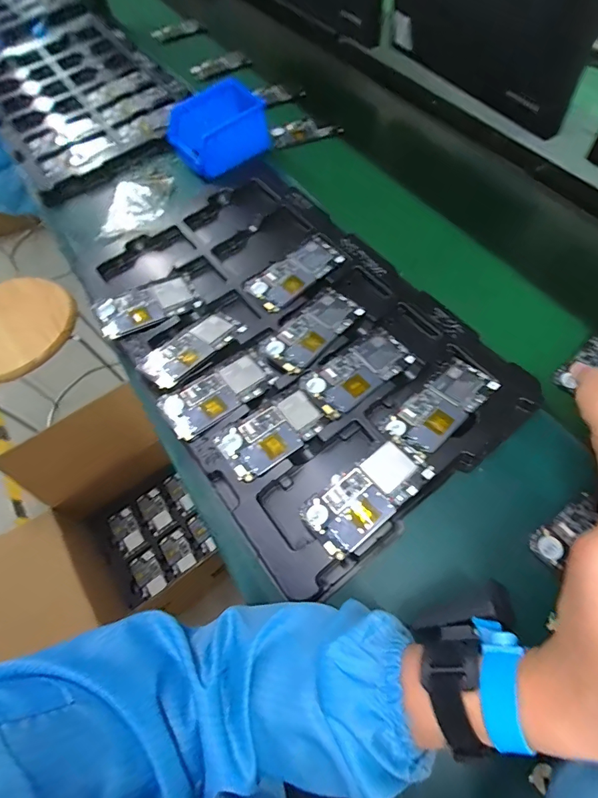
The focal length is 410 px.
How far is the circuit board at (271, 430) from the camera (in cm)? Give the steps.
Endpoints: (228, 465), (315, 405)
Real size ~ 11.2 cm
Size in pixels = sqrt((315 - 228)**2 + (465 - 405)**2) = 106 px
Distance = focal length * real size / size in pixels = 410 * 11.2 / 106 = 43.3 cm
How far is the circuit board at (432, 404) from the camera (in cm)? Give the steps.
Endpoints: (400, 444), (480, 367)
Real size ~ 11.8 cm
Size in pixels = sqrt((480 - 400)**2 + (444 - 367)**2) = 111 px
Distance = focal length * real size / size in pixels = 410 * 11.8 / 111 = 43.6 cm
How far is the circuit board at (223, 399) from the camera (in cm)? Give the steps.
Endpoints: (169, 425), (265, 361)
Real size ~ 13.0 cm
Size in pixels = sqrt((265 - 169)**2 + (425 - 361)**2) = 115 px
Distance = focal length * real size / size in pixels = 410 * 13.0 / 115 = 46.3 cm
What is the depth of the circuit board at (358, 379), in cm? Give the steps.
Endpoints: (314, 403), (398, 342)
Real size ~ 11.7 cm
Size in pixels = sqrt((398 - 314)**2 + (403 - 342)**2) = 104 px
Distance = focal length * real size / size in pixels = 410 * 11.7 / 104 = 46.1 cm
